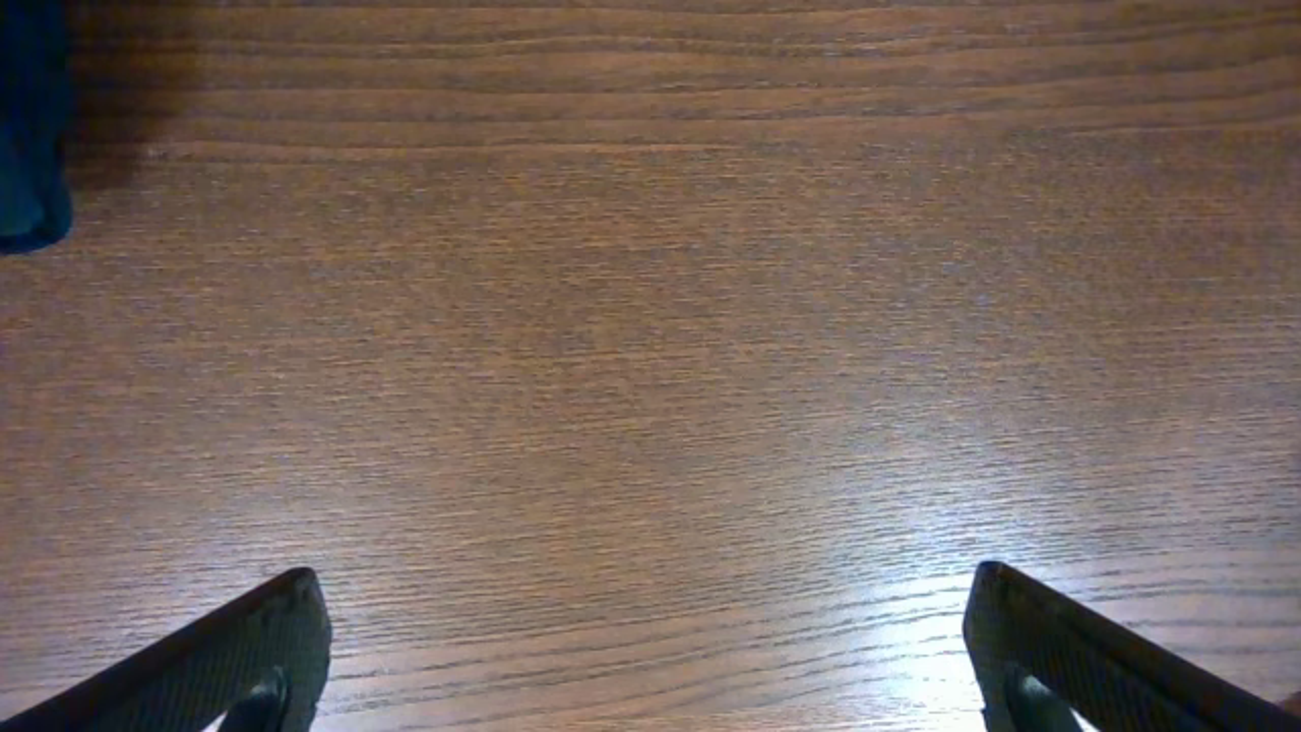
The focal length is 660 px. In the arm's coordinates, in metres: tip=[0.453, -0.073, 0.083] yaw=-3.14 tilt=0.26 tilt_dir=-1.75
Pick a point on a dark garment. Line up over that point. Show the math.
Dark garment: pixel (51, 84)
Spot straight below the gripper: (634, 423)
Gap right in the image ≈ -0.129 m
Gap up in the image ≈ 0.082 m
Image right, in the arm's axes = (cos(yaw), sin(yaw)) = (cos(-3.14), sin(-3.14)) = (-1.000, -0.002)
Image up, in the arm's axes = (-sin(yaw), cos(yaw)) = (0.002, -1.000)
Move = gap right × image right + gap up × image up = -0.129 × (-1.000, -0.002) + 0.082 × (0.002, -1.000) = (0.129, -0.082) m
New position = tip + move = (0.453, -0.073) + (0.129, -0.082) = (0.582, -0.155) m
Distance to move = √(0.129² + (-0.082)²) = 0.153 m
Lined up before moving (within 0.02 m)? 0.153 ≥ 0.02, so no
